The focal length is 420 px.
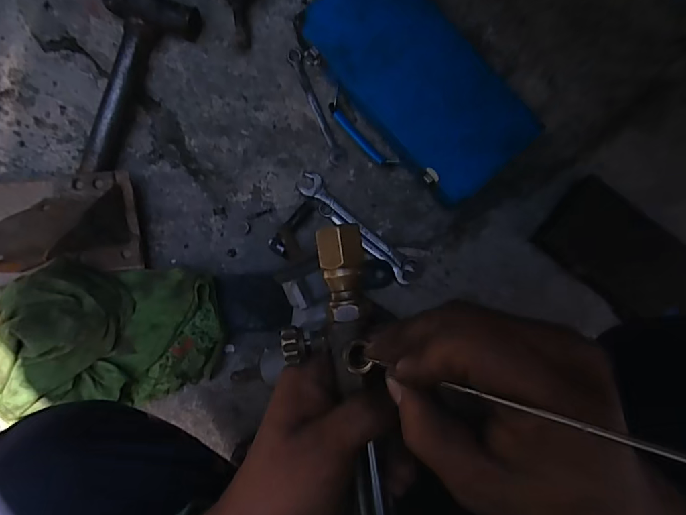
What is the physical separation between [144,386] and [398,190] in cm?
45.3

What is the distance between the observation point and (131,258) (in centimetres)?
57.6

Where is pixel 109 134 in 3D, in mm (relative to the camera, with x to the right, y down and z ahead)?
(-319, -168, 573)

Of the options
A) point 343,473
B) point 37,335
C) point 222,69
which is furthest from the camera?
point 222,69

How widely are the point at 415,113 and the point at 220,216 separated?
1.005ft

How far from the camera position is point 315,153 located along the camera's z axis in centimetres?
58.7

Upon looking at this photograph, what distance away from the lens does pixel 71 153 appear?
615mm

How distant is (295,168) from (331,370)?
1.375ft

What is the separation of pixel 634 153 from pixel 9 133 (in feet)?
3.02

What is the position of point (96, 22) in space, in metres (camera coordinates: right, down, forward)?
(-0.337, -0.321, 0.574)

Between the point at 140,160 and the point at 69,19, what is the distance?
0.21 m

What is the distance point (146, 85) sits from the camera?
0.60 m

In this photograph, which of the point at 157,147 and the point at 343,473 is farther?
the point at 157,147

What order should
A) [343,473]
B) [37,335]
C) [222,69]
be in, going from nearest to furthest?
[343,473] < [37,335] < [222,69]

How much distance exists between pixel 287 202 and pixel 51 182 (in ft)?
1.04

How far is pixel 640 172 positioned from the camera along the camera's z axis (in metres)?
0.61

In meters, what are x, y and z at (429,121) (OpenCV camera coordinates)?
(0.108, -0.169, 0.516)

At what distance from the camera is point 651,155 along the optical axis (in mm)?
607

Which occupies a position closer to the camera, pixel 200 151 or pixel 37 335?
pixel 37 335

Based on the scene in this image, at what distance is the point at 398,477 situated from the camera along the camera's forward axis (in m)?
0.22

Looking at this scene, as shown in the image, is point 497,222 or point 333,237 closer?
point 333,237

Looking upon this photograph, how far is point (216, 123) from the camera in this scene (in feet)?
1.91

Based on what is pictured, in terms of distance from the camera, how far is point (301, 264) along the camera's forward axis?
1.976 ft
